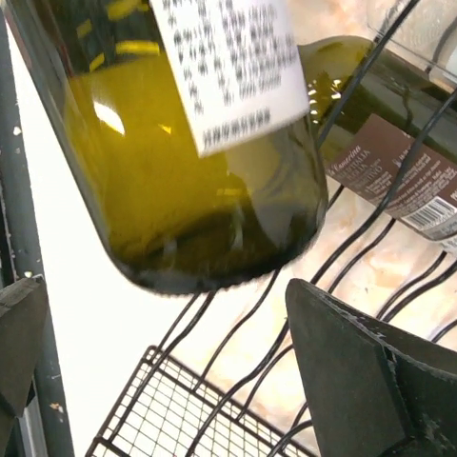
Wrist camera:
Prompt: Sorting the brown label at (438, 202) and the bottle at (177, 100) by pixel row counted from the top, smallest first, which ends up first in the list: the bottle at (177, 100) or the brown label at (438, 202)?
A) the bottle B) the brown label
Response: A)

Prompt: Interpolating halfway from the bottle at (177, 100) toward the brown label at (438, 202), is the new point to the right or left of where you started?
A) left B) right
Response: B)

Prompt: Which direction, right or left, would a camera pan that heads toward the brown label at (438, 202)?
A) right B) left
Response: A)

